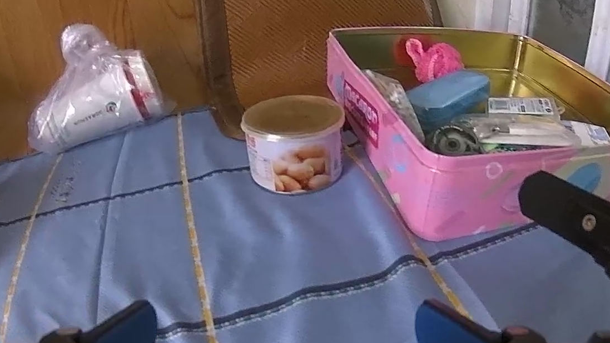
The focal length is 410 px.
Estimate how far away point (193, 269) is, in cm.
27.0
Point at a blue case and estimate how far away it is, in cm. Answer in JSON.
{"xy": [446, 96], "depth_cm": 38.5}
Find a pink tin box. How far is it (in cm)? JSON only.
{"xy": [477, 182], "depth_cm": 25.0}
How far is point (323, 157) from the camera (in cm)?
31.8
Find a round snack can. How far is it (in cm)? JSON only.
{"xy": [293, 143], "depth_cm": 30.5}
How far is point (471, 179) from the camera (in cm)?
24.8
